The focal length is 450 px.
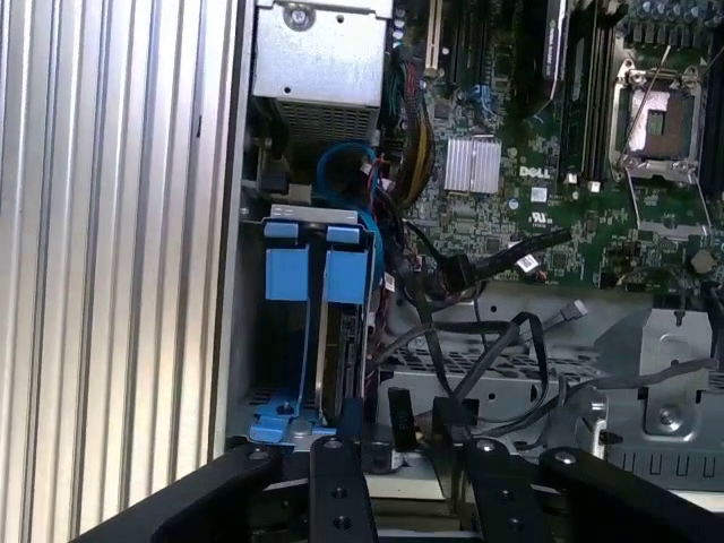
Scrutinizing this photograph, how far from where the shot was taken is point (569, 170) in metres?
0.353

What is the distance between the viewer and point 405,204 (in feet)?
0.992

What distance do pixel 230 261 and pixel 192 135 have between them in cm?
22.1

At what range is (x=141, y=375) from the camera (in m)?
0.385

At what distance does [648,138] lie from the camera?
36.9 cm

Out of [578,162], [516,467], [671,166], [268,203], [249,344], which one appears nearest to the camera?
[516,467]

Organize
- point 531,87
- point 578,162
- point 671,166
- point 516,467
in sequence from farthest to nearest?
point 671,166
point 578,162
point 531,87
point 516,467

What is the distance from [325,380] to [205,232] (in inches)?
8.25

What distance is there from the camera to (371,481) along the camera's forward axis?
0.717 feet

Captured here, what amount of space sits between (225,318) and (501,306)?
25.1cm

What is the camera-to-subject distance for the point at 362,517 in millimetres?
79

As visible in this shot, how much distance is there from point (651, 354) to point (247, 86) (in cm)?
29.6

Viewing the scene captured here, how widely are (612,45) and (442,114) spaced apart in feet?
0.487

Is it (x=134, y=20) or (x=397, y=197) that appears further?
(x=134, y=20)

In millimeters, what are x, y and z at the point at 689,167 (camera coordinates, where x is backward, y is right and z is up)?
(-369, 273, 91)

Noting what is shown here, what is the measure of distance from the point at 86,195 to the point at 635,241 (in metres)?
0.464

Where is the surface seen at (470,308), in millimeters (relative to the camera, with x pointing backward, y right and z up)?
(-383, 92, -27)

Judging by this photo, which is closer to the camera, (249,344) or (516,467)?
(516,467)

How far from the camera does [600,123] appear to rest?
362mm

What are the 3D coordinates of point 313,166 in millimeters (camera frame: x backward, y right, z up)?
(-310, -34, 76)

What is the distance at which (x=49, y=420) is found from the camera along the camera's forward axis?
1.247 feet

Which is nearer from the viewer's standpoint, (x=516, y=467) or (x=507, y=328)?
(x=516, y=467)

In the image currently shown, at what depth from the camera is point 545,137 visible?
0.367 metres
